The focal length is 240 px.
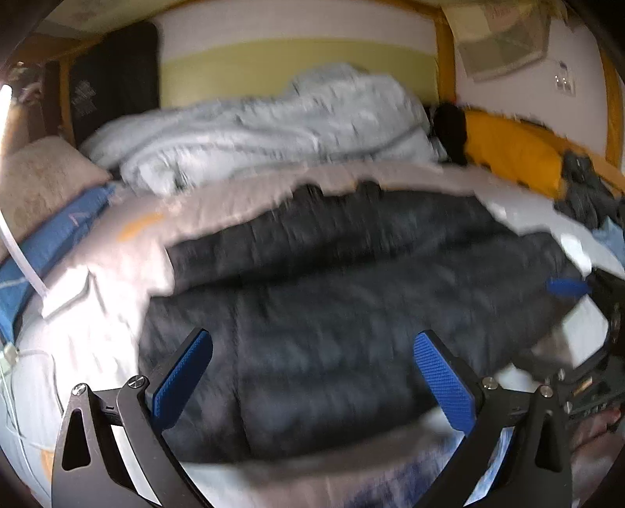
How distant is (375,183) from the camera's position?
0.449 m

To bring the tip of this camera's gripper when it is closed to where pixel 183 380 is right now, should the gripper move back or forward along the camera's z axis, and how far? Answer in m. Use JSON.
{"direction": "back", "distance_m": 0.056}

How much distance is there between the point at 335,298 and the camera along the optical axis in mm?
203

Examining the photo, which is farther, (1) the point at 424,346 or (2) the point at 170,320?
(2) the point at 170,320

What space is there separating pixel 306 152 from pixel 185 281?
56.9 centimetres

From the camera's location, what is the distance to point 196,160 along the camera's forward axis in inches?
23.36

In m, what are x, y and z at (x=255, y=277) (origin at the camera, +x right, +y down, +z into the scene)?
(-0.053, 0.015, 0.226)

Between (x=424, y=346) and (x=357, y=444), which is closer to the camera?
(x=424, y=346)

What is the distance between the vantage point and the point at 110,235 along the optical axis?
1.479 ft

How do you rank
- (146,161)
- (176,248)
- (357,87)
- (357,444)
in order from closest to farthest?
1. (357,444)
2. (176,248)
3. (146,161)
4. (357,87)

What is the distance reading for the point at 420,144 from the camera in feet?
2.295

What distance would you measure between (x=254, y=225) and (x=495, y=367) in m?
0.353

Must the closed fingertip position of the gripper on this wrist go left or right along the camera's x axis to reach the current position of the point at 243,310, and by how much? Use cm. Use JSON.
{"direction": "left", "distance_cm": 5.5}

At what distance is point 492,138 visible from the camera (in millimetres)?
660

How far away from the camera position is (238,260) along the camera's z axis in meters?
0.278

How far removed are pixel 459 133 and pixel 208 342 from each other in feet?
3.757

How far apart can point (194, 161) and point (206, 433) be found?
67.9 centimetres

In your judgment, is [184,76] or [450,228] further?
[184,76]

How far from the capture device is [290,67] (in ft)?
2.637

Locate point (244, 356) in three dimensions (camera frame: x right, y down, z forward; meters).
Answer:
(-0.048, 0.068, 0.158)

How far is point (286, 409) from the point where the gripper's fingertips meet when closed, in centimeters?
6.1

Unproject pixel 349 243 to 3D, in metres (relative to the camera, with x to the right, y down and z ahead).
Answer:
(0.043, -0.020, 0.267)

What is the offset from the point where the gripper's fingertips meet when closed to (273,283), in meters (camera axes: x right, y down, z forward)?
(-0.037, -0.013, 0.101)

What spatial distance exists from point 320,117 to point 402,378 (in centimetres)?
79.1

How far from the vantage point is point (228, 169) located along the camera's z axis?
24.65 inches

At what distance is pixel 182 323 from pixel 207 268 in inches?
4.15

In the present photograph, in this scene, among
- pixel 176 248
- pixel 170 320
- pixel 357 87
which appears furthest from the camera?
pixel 357 87
